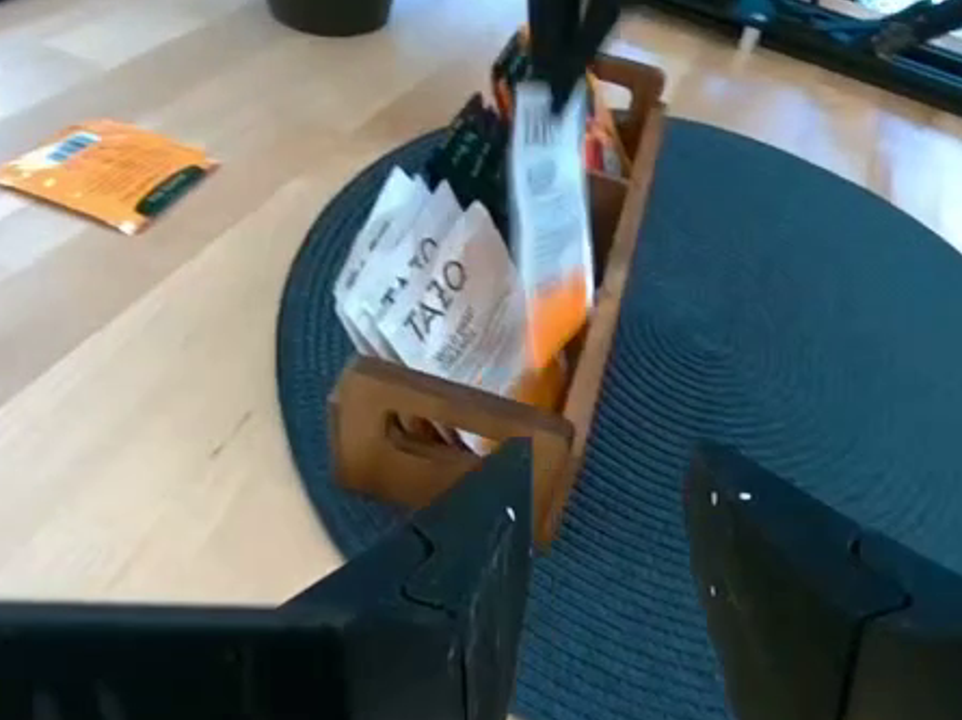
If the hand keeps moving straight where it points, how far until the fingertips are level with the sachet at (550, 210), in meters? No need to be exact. Approx. 0.13 m.
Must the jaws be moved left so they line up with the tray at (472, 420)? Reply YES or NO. YES.
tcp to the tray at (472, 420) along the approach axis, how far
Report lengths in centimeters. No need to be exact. Approx. 8 cm.
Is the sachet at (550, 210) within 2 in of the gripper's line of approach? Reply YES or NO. YES.
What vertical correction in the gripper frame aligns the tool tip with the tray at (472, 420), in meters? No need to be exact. Down: 0.03 m.
